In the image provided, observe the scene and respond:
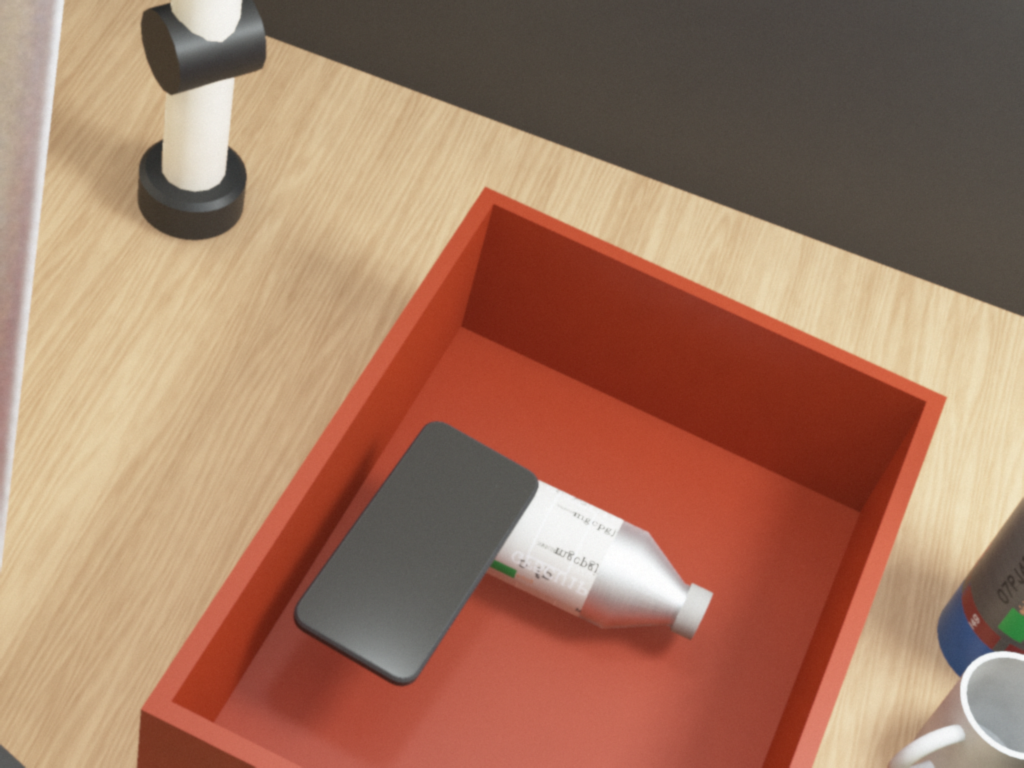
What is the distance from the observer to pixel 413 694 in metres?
1.04

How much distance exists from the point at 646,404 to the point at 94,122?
1.373 ft

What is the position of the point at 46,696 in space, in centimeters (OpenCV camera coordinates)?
(-24.9, 16.7, 100.0)

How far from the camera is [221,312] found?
3.875 feet

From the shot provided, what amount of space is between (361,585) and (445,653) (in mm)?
85

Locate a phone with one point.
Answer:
(416, 553)

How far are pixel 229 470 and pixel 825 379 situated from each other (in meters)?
0.36

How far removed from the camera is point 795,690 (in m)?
1.06

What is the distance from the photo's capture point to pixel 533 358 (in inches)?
47.24

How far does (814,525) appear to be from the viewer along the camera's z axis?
116.3 centimetres

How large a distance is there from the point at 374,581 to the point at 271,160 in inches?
15.00

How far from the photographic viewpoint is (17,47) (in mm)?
456

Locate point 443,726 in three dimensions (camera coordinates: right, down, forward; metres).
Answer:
(-0.038, 0.189, 1.030)

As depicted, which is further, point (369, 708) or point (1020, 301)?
point (1020, 301)

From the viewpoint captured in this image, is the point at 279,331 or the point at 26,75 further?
the point at 279,331

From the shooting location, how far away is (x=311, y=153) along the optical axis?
1.28 meters

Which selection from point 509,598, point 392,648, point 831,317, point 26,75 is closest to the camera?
point 26,75

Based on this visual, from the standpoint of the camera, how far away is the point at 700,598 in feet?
3.47
